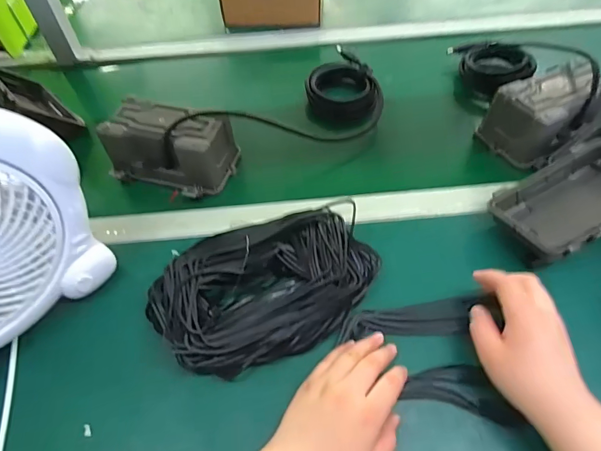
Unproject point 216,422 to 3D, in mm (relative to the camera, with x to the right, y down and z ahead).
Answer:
(-79, 183, 364)

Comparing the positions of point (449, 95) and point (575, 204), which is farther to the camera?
point (449, 95)

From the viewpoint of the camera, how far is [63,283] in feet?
1.306

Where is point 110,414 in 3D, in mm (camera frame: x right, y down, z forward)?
(-181, 178, 369)

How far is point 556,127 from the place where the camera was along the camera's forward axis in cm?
51.8

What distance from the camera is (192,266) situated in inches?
15.52

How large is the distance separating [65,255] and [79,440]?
0.567 feet

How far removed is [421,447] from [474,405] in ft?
0.203

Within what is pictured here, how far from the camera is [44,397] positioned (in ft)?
1.231

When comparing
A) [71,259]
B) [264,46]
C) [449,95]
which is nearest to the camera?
[71,259]

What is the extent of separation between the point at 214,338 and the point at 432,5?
879mm

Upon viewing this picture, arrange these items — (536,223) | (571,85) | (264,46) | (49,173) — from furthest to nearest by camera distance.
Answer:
(264,46) → (571,85) → (536,223) → (49,173)

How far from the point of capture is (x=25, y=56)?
0.725 metres

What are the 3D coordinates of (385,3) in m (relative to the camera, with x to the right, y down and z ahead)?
(0.202, -0.529, 0.892)

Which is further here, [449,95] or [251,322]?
[449,95]

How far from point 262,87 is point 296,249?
565mm

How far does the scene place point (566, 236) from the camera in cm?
43.2

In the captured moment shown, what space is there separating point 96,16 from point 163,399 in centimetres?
86.6

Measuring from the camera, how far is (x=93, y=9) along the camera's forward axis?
0.863 m

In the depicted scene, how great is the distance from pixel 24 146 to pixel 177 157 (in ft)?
0.631

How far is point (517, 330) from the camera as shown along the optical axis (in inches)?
13.41

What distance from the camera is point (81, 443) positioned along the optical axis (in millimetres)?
354

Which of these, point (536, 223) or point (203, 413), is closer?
point (203, 413)
